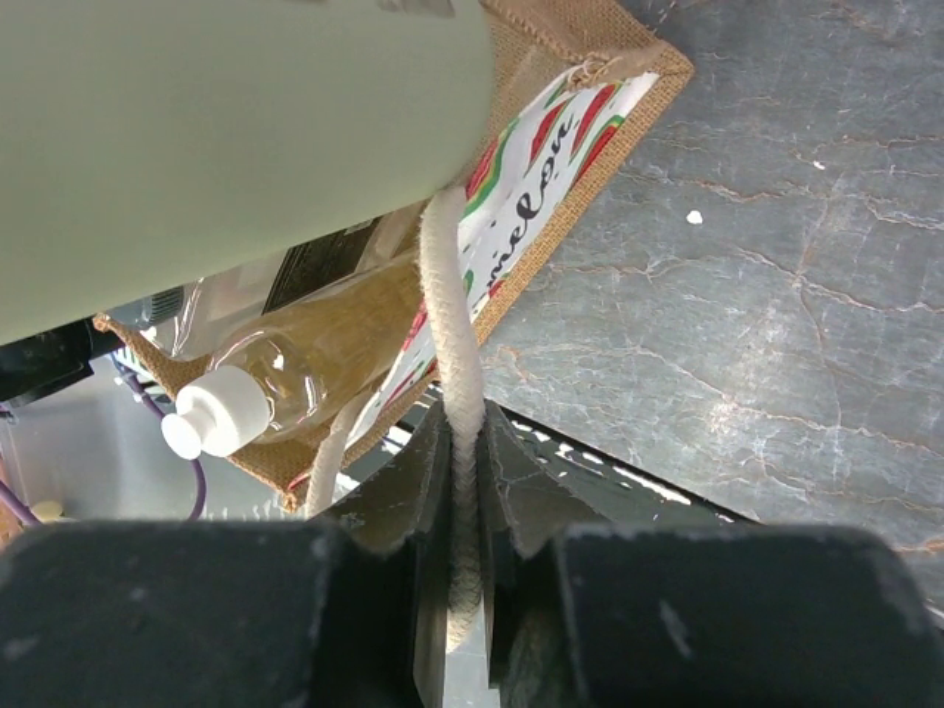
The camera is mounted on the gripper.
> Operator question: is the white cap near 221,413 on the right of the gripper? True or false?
False.
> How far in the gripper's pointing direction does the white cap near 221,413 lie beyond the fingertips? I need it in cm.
In the pointing direction, the distance still to close between the jaws and the white cap near 221,413 is 3.3 cm.
